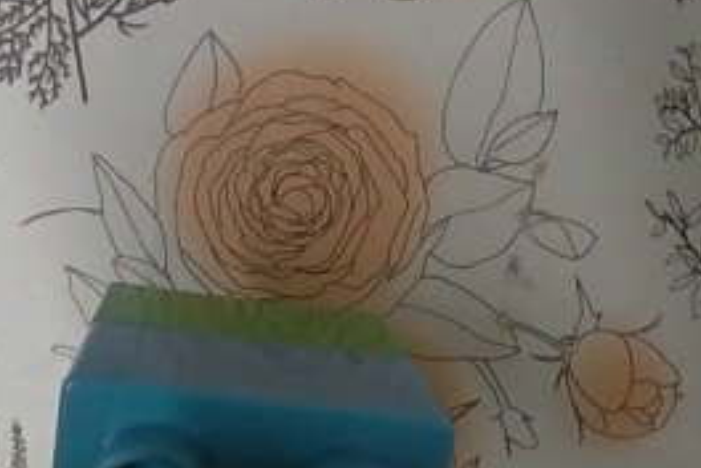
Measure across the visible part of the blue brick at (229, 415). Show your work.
Actual span ≈ 3.4 cm
Edge pixels: (61, 396), (451, 441)
Apparent span = √((451 - 61)² + (441 - 396)²) = 393 px
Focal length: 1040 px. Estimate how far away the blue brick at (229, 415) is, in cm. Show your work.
Distance from the camera = focal length × actual span / apparent span = 1040 × 3.4 / 393 = 9.0 cm
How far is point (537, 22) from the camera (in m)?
0.15
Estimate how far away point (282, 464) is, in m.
0.09
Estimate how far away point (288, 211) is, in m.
0.16
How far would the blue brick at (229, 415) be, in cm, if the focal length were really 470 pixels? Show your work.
Distance from the camera = focal length × actual span / apparent span = 470 × 3.4 / 393 = 4.1 cm
